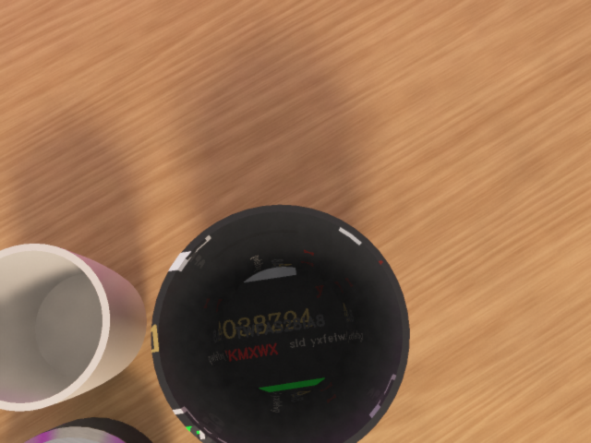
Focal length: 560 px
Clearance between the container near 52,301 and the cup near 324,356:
25 millimetres
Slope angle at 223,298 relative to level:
78°
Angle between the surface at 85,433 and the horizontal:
45°
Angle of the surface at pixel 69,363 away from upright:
90°
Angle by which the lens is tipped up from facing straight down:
11°
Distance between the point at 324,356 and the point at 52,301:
147 millimetres
